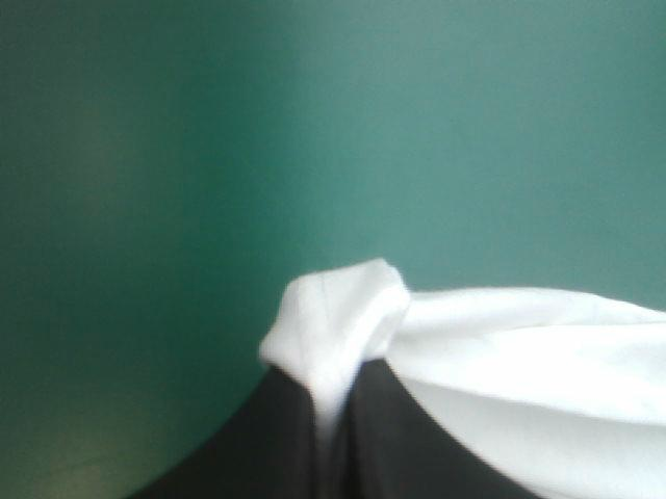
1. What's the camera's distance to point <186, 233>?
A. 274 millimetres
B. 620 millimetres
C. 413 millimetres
A. 274 millimetres
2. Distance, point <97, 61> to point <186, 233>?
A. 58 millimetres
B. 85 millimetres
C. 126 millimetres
C. 126 millimetres
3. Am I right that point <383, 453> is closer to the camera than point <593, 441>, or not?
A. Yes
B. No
A. Yes
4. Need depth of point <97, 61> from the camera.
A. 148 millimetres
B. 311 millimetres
B. 311 millimetres
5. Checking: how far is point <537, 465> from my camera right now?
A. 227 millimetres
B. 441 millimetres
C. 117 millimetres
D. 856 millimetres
A. 227 millimetres
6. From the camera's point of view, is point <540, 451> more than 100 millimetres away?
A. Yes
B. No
A. Yes
